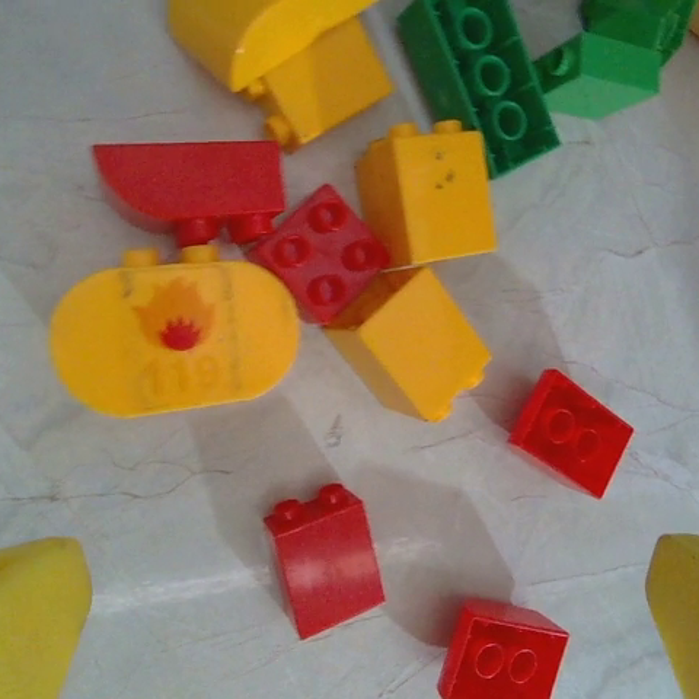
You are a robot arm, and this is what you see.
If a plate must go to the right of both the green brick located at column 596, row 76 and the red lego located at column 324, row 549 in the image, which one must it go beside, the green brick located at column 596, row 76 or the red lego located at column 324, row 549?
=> the green brick
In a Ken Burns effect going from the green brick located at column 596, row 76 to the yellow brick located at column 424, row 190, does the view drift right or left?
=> left
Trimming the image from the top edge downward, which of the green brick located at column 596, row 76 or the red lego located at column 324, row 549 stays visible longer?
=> the red lego
